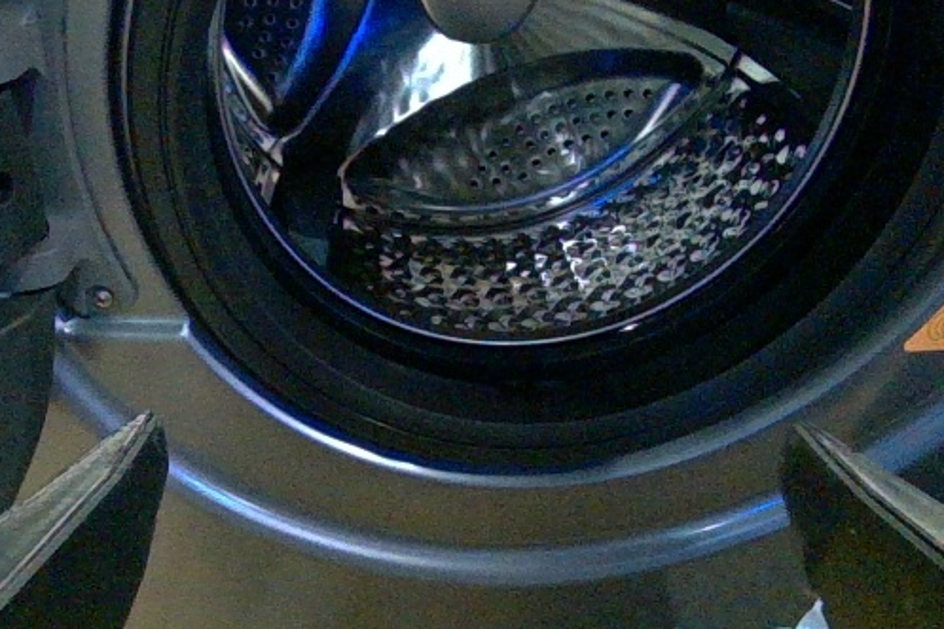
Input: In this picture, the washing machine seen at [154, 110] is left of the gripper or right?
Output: Left
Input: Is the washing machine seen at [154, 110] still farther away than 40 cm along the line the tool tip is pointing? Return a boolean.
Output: False
